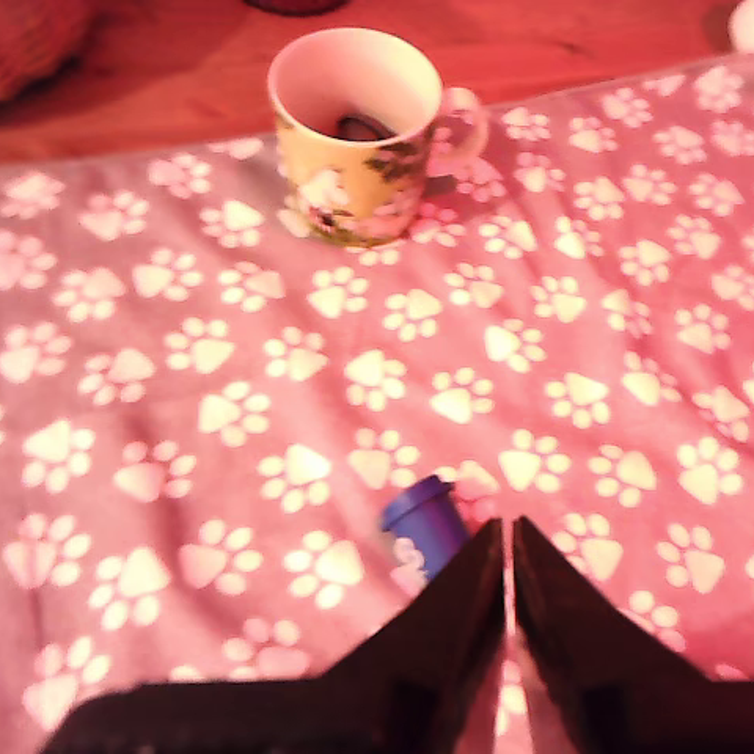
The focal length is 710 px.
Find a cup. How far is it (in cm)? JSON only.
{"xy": [355, 189], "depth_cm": 34.8}
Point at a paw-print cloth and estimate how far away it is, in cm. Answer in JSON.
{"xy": [673, 330], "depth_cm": 39.1}
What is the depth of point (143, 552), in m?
0.299
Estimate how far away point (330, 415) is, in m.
0.340
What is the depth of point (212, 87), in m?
0.439
